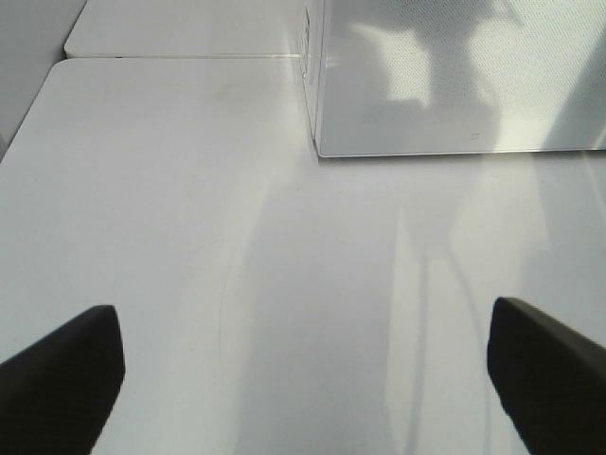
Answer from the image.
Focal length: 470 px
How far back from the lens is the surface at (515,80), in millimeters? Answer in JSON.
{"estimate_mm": 475}
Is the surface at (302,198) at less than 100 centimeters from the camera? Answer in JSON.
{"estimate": true}
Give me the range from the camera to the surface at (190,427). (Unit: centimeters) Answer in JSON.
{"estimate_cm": 34.2}
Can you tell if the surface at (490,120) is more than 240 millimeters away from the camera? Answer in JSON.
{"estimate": true}
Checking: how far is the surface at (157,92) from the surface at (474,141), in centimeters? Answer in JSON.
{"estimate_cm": 40.5}
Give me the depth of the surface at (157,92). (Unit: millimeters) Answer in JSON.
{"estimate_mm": 623}
